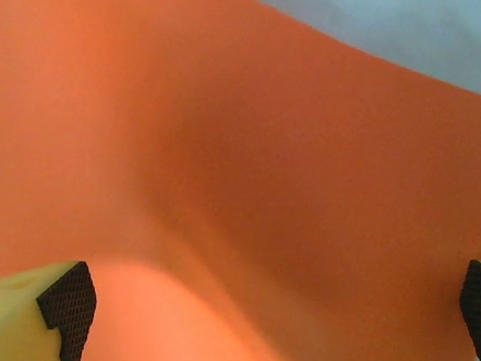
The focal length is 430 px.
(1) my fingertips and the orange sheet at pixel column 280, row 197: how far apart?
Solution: 1.9cm.
